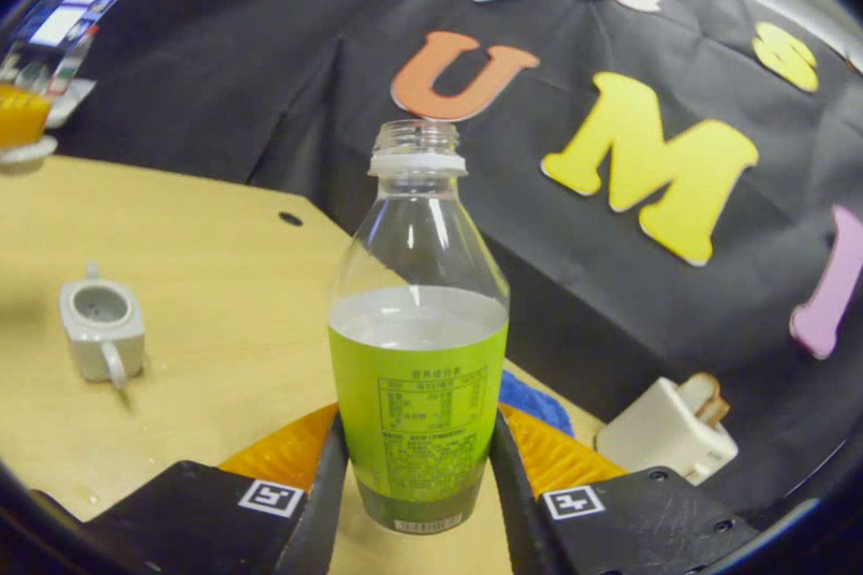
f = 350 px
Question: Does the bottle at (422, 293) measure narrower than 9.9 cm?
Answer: yes

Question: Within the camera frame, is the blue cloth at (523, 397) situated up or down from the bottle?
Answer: down

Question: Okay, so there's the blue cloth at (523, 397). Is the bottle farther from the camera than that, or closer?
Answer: closer

